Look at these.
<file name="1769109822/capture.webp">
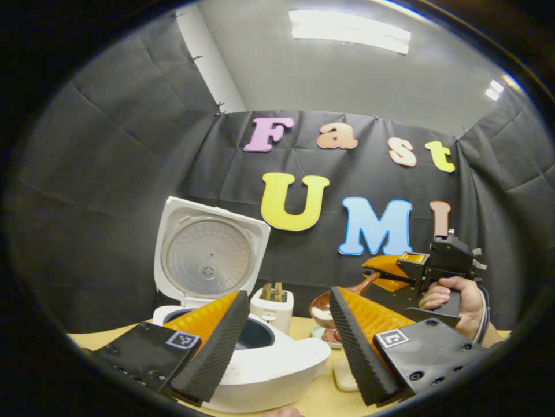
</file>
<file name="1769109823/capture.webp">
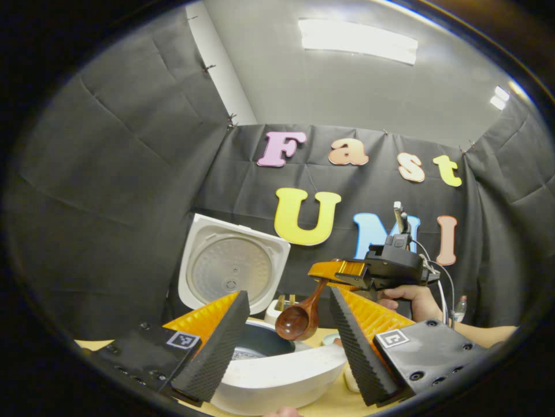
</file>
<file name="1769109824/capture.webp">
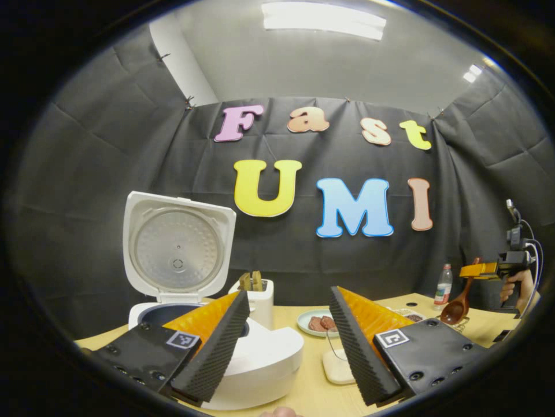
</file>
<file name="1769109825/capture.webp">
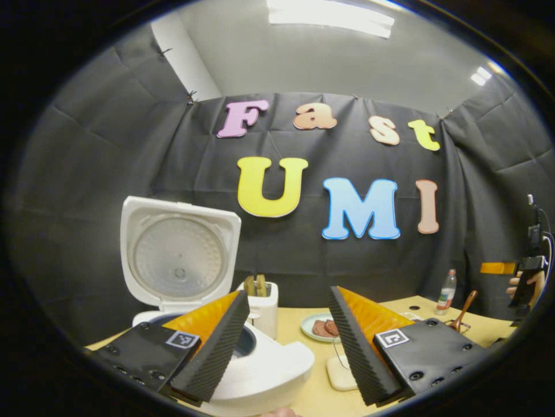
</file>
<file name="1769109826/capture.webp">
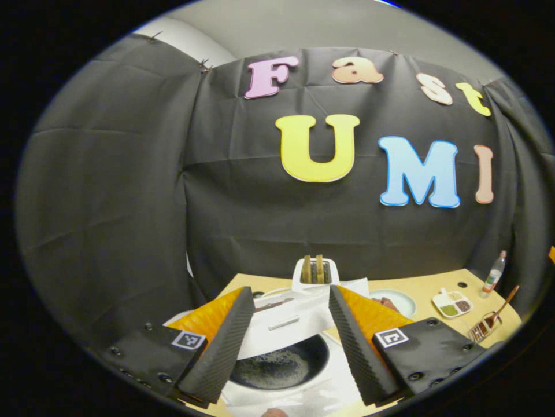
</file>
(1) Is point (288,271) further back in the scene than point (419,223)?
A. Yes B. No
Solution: A.
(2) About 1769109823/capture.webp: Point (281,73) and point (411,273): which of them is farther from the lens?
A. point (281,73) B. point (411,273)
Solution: A.
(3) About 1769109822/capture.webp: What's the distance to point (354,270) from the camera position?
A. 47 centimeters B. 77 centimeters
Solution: B.
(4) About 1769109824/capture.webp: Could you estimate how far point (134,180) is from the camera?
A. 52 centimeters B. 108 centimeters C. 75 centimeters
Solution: C.
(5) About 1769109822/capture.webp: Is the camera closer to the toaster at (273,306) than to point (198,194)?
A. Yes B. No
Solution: A.
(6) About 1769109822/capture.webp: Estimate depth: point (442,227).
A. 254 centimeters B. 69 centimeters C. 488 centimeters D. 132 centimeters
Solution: B.
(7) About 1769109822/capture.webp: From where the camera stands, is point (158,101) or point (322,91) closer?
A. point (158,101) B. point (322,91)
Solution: A.
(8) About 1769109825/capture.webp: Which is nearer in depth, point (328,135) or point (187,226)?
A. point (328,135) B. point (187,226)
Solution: B.
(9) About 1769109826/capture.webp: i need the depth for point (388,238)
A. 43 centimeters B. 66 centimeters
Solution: B.
